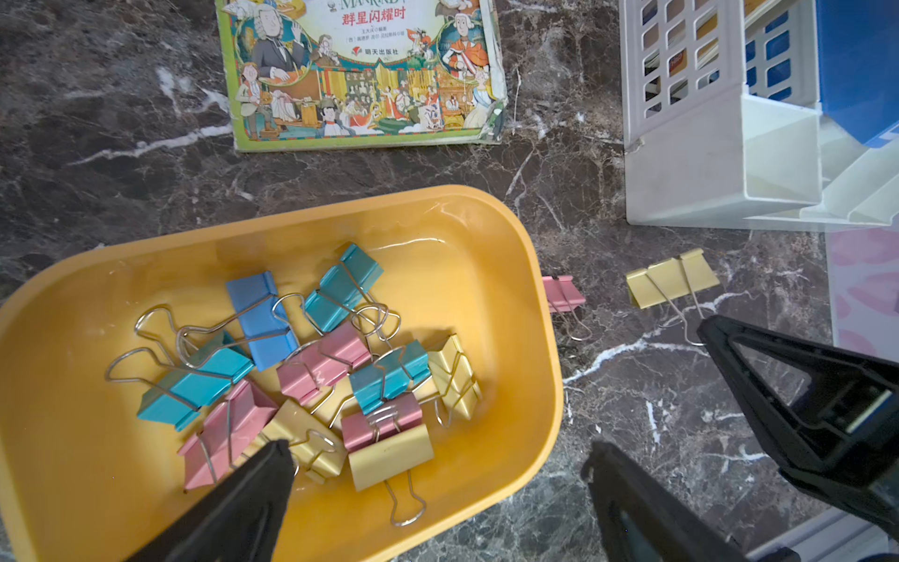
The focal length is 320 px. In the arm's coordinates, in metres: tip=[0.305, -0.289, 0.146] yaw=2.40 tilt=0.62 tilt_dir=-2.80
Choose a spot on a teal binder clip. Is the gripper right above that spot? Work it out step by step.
Teal binder clip: at (401, 369)
Where the gripper would land: (383, 378)
Gap right in the picture ~ 0.011 m
Gap up in the picture ~ 0.004 m
Picture right, in the arm's axes = (cos(yaw), sin(yaw)) = (cos(2.40), sin(2.40)) = (-0.737, 0.675)
Picture up, in the arm's axes = (-sin(yaw), cos(yaw)) = (-0.675, -0.737)
Move = gap right * picture right + gap up * picture up = 0.011 * (-0.737, 0.675) + 0.004 * (-0.675, -0.737) = (-0.011, 0.004) m
Target = tip + move = (0.305, -0.289) + (-0.011, 0.004) = (0.294, -0.285) m
Distance to move = sqrt((-0.011)**2 + 0.004**2) = 0.012 m
Lined up (within 0.02 m)? 0.012 < 0.02, so yes
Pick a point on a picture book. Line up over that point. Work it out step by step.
Picture book: at (344, 73)
Where the gripper would land: (383, 378)
Gap right in the picture ~ -0.026 m
Gap up in the picture ~ 0.189 m
Picture right, in the arm's axes = (cos(yaw), sin(yaw)) = (cos(2.40), sin(2.40)) = (-0.737, 0.675)
Picture up, in the arm's axes = (-sin(yaw), cos(yaw)) = (-0.675, -0.737)
Move = gap right * picture right + gap up * picture up = -0.026 * (-0.737, 0.675) + 0.189 * (-0.675, -0.737) = (-0.108, -0.157) m
Target = tip + move = (0.305, -0.289) + (-0.108, -0.157) = (0.197, -0.446) m
Distance to move = sqrt((-0.108)**2 + (-0.157)**2) = 0.191 m
Lined up already (within 0.02 m)? 0.191 >= 0.02, so no
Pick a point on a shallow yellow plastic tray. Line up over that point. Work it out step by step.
Shallow yellow plastic tray: at (92, 469)
Where the gripper would land: (383, 378)
Gap right in the picture ~ -0.135 m
Gap up in the picture ~ -0.026 m
Picture right, in the arm's axes = (cos(yaw), sin(yaw)) = (cos(2.40), sin(2.40)) = (-0.737, 0.675)
Picture up, in the arm's axes = (-sin(yaw), cos(yaw)) = (-0.675, -0.737)
Move = gap right * picture right + gap up * picture up = -0.135 * (-0.737, 0.675) + (-0.026) * (-0.675, -0.737) = (0.117, -0.072) m
Target = tip + move = (0.305, -0.289) + (0.117, -0.072) = (0.422, -0.361) m
Distance to move = sqrt(0.117**2 + (-0.072)**2) = 0.137 m
Lined up already (within 0.02 m)? 0.137 >= 0.02, so no
